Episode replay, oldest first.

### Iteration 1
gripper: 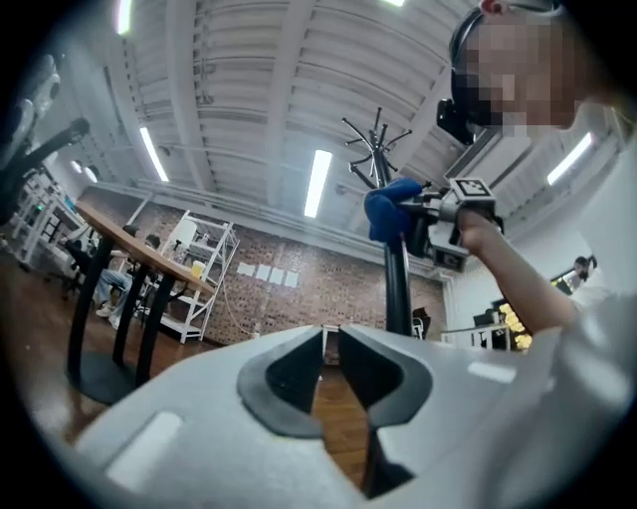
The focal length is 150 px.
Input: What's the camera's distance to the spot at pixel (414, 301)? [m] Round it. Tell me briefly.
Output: 3.1 m.

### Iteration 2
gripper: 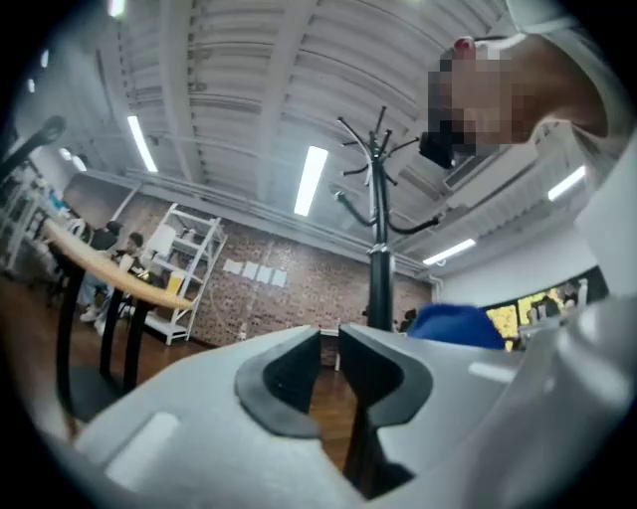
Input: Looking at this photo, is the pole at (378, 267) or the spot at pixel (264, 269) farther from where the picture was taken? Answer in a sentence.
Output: The more distant is the spot at pixel (264, 269).
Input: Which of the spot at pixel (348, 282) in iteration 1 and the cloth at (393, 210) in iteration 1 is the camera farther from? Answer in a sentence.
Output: It's the spot at pixel (348, 282) in iteration 1.
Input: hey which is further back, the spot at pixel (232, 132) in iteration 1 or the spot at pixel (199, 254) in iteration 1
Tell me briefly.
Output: The spot at pixel (199, 254) in iteration 1.
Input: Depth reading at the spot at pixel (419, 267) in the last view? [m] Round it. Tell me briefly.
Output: About 3.4 m.
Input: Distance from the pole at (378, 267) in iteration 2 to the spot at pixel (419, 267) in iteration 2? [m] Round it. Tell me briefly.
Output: Roughly 3.9 m in a straight line.
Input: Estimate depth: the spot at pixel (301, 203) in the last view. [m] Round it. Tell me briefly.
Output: 2.0 m or so.
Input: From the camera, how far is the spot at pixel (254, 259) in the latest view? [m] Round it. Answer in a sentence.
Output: Its depth is about 2.5 m.
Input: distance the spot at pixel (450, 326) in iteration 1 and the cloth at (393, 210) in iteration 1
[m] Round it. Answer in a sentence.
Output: The distance is about 4.6 m.
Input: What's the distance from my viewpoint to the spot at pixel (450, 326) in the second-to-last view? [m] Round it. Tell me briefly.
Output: 2.9 m from the camera.
